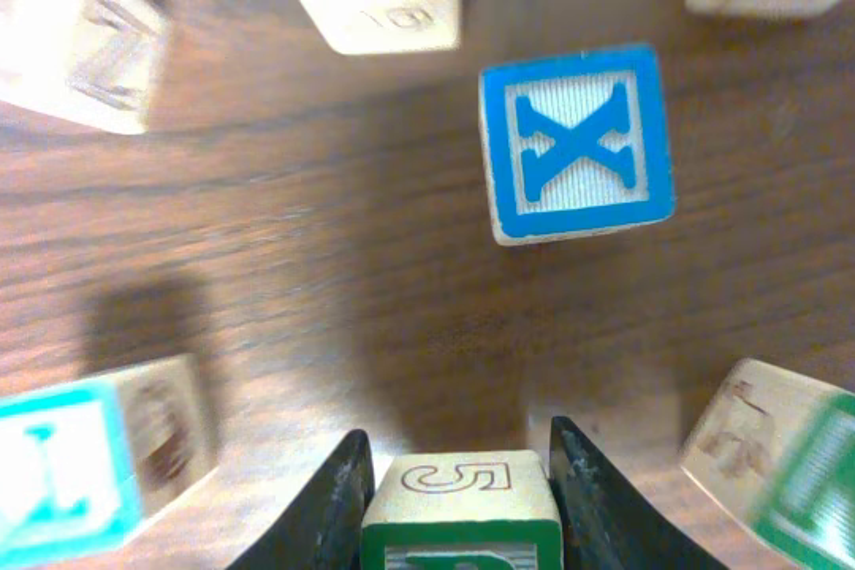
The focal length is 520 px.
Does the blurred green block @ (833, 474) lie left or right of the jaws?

Right.

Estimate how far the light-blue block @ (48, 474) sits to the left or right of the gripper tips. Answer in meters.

Left: 0.074 m.

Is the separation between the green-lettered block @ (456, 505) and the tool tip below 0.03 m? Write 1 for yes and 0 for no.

1

